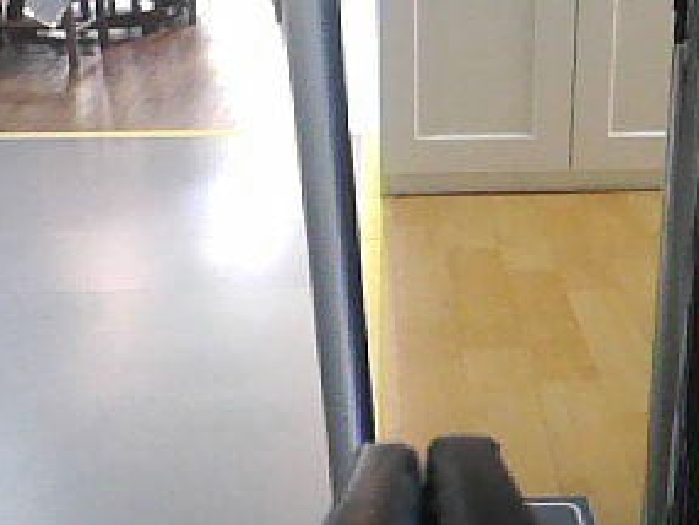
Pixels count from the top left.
Estimate how far point (104, 222) lies from point (516, 133) in the physical scene. 94 cm
Using depth, how far is point (616, 180) from point (153, 342)? 110 cm
How far into the scene is point (616, 180), counting from the camera? 266 cm
